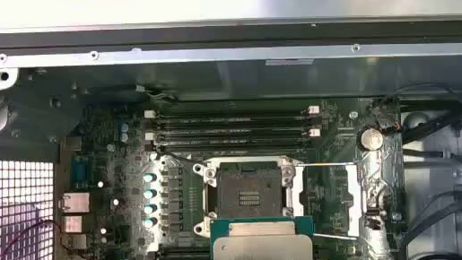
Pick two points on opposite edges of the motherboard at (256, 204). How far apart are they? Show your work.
True size ≈ 30.1 cm
Edge pixels: (62, 206), (403, 204)
Apparent size = √((403 − 62)² + (206 − 204)²) = 341 px
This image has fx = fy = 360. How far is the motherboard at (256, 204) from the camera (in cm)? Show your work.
Distance = focal length × true size ÷ apparent size = 360 × 30.1 ÷ 341 = 31.8 cm
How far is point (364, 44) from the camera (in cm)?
18.5
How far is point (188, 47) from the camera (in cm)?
18.7
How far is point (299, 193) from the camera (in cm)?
32.6
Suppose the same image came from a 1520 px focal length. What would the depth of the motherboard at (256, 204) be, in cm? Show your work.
Distance = focal length × true size ÷ apparent size = 1520 × 30.1 ÷ 341 = 134.2 cm
